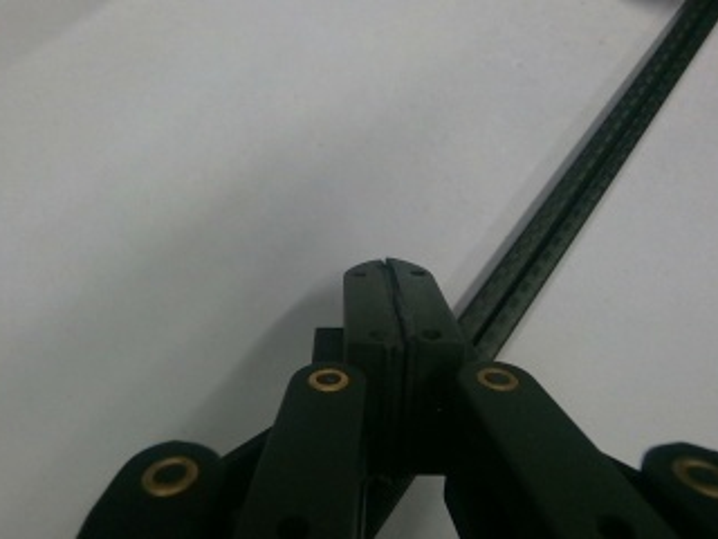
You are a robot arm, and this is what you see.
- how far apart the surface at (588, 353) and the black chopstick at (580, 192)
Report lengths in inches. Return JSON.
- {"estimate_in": 1.7}
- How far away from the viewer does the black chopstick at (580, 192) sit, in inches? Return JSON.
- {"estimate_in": 5.2}
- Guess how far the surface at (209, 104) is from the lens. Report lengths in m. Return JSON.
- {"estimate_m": 0.132}
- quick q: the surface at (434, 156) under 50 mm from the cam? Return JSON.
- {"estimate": false}
